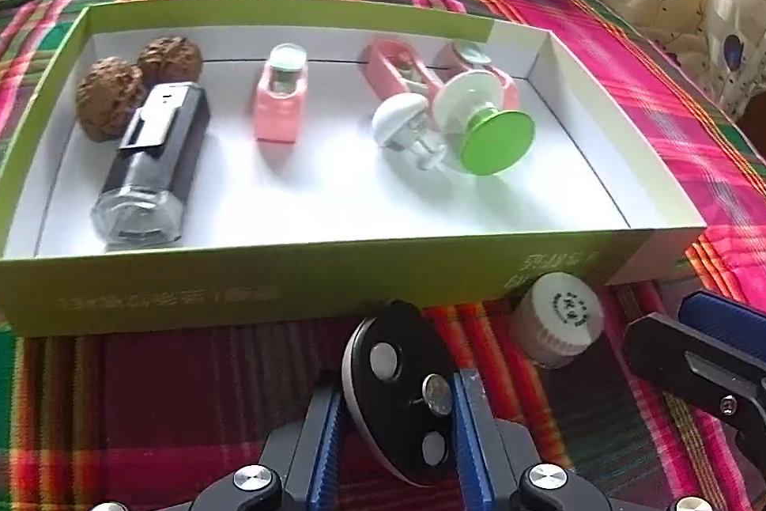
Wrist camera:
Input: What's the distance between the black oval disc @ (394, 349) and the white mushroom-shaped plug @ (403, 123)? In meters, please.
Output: approx 0.095m
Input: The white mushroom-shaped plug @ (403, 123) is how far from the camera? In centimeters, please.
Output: 17.9cm from the camera.
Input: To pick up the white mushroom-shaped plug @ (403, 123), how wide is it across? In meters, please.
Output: roughly 0.022m
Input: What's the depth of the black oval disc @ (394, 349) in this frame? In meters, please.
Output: It's about 0.117m away.
